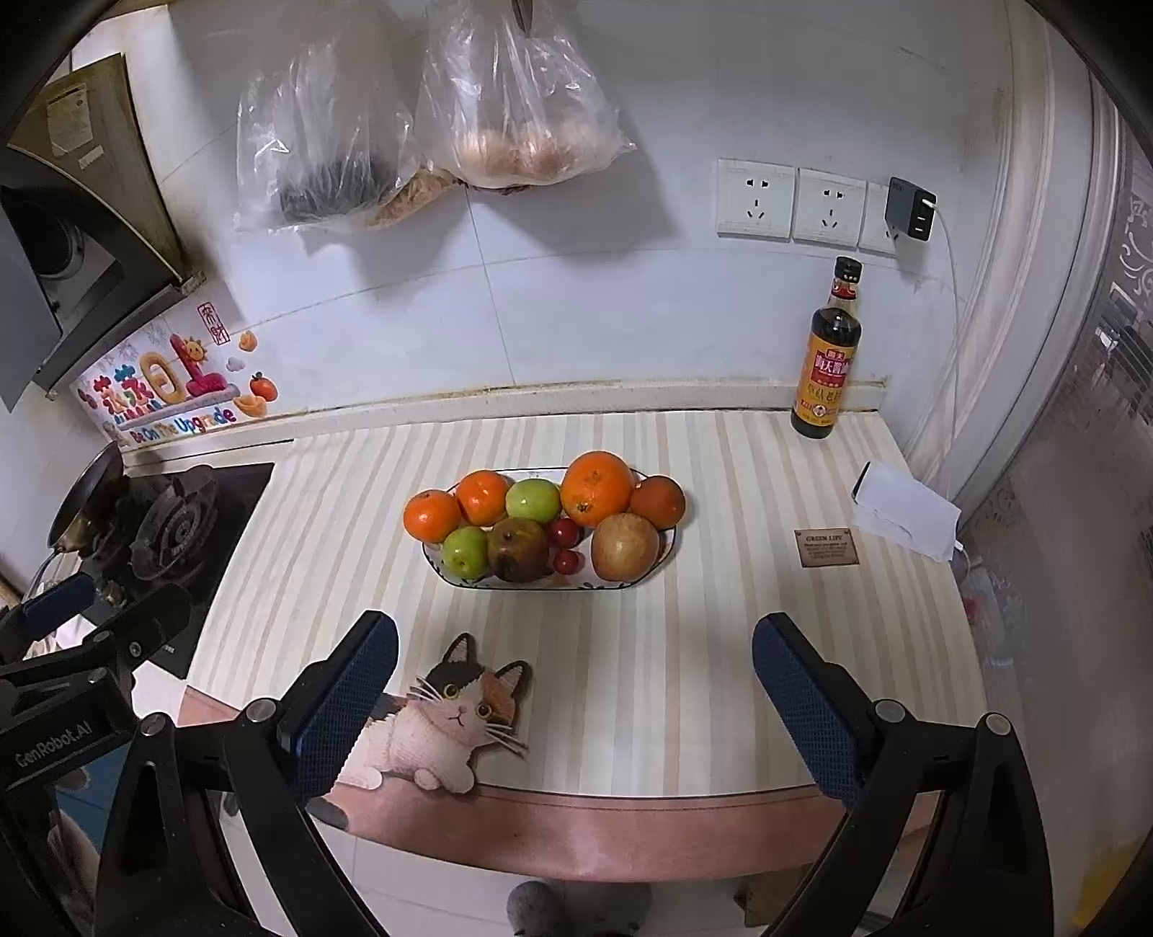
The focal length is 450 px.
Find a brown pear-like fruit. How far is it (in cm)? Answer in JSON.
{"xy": [625, 545], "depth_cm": 39.3}
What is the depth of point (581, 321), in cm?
52.2
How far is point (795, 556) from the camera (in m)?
0.440
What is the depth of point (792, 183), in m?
0.344
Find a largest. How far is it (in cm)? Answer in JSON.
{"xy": [597, 489], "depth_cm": 43.4}
